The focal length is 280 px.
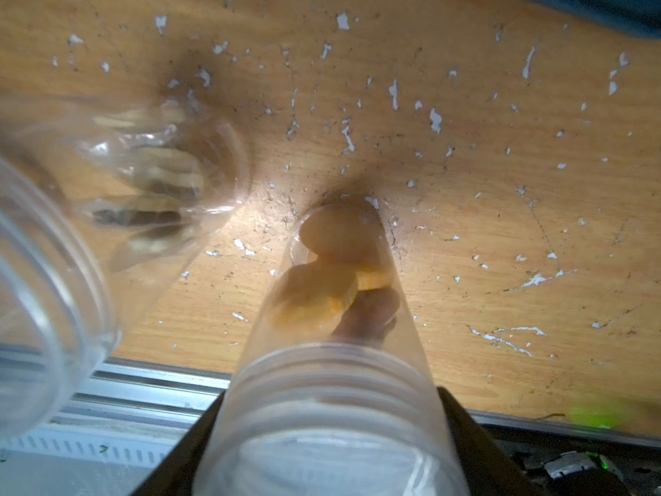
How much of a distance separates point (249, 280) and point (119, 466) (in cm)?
25.1

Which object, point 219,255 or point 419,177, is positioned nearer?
point 419,177

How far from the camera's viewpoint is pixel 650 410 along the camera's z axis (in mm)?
229

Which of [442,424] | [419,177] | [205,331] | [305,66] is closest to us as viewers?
[442,424]

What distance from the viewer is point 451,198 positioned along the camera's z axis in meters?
0.157

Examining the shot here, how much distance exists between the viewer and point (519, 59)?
0.128 m

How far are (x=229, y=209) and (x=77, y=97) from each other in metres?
0.088

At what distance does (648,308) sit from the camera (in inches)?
7.35

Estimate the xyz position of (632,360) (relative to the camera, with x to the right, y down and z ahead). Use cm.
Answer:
(22.2, 7.7, 20.6)

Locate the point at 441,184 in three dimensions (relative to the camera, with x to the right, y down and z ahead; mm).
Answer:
(61, -32, 154)

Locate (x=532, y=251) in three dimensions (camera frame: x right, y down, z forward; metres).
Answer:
(0.123, 0.002, 0.170)

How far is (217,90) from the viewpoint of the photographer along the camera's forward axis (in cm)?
13.6

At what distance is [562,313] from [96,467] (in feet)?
1.390

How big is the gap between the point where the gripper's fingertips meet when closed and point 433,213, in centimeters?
11.2

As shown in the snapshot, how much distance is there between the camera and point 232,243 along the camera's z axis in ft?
0.561

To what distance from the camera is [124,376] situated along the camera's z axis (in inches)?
8.69

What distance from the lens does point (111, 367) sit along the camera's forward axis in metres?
0.216

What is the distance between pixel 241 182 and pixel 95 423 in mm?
252

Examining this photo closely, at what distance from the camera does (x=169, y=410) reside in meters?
0.236

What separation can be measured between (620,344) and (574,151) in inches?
5.76

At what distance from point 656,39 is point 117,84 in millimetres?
247

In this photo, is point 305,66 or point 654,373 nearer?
point 305,66

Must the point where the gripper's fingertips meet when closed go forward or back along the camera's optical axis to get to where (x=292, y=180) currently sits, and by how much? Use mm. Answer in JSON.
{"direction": "forward", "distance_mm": 58}

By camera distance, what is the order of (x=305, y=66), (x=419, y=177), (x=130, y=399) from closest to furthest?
1. (x=305, y=66)
2. (x=419, y=177)
3. (x=130, y=399)

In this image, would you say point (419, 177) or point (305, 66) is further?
point (419, 177)

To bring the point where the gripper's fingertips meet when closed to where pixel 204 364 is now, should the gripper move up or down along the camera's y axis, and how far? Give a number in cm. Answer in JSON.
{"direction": "down", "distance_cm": 3.5}

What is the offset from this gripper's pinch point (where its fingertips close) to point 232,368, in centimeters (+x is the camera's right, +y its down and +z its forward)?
(-7.7, 3.8, 12.2)
